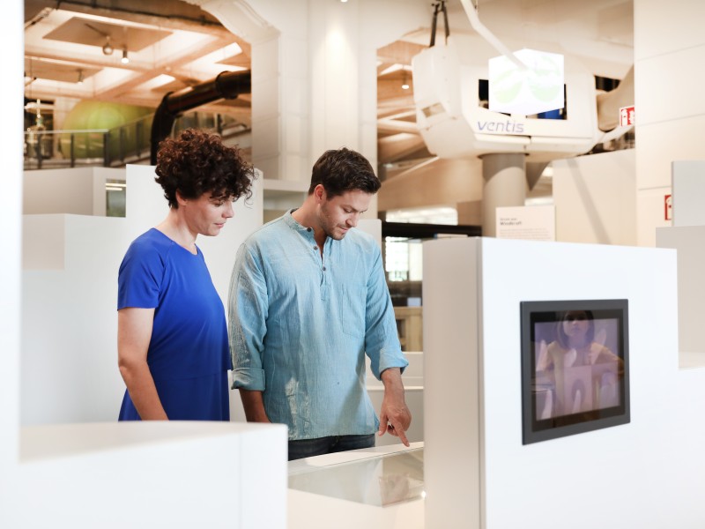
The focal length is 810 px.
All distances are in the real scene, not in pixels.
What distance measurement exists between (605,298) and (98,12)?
21.3ft

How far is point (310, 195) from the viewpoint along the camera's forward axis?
2.36 m

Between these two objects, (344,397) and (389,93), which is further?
(389,93)

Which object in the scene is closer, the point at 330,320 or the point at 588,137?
the point at 330,320

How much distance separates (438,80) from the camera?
6.65 m

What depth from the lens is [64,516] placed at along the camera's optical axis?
1123mm

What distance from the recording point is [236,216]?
419 centimetres

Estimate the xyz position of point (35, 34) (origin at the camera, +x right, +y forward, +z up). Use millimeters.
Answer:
(-3317, 8484, 2403)

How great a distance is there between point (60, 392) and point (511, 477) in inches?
91.3

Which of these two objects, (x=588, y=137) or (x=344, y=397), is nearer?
(x=344, y=397)

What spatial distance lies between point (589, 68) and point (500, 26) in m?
0.92

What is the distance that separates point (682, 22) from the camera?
5.36 m

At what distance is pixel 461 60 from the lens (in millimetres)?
6781

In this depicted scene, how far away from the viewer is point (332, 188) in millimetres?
2277

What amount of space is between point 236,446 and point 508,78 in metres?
5.18

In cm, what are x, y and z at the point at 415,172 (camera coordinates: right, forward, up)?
(87, 1113, 127)

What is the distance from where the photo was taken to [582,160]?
712cm

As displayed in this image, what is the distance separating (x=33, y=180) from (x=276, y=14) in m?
2.50

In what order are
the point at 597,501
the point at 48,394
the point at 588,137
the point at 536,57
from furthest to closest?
the point at 588,137 → the point at 536,57 → the point at 48,394 → the point at 597,501

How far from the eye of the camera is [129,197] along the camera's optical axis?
3.69 metres

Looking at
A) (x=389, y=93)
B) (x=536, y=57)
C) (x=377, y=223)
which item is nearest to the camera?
(x=377, y=223)

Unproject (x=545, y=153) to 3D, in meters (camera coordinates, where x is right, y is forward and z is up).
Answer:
(1.77, 7.43, 1.01)

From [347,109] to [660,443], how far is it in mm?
5100
